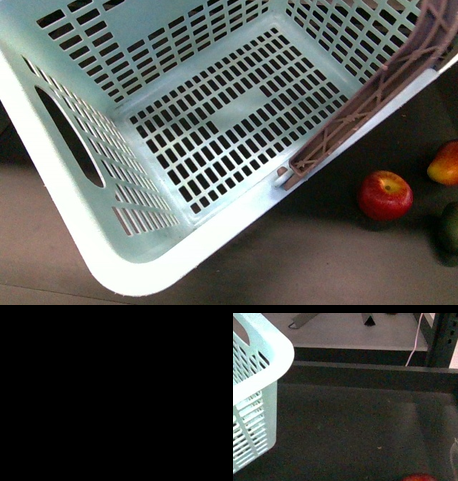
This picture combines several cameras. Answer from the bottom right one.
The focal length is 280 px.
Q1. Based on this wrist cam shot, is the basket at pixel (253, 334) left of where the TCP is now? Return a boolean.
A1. true

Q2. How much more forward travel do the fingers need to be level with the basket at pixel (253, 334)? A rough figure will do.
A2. around 21 cm

